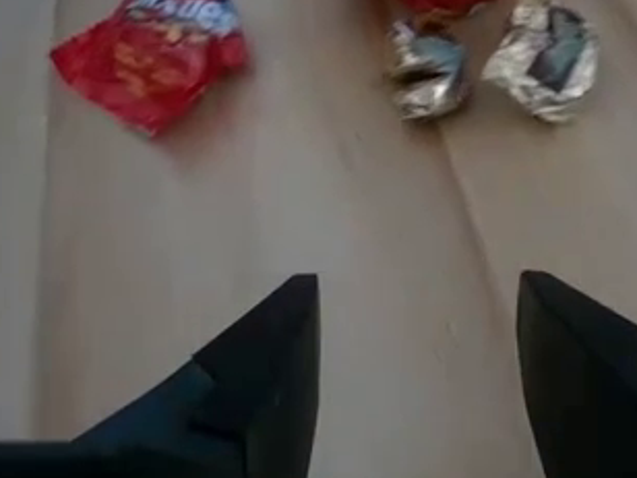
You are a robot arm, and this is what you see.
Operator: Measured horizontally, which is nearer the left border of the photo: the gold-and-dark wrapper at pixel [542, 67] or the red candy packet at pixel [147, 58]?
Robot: the red candy packet
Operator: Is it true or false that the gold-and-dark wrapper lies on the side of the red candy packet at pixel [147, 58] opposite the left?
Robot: true
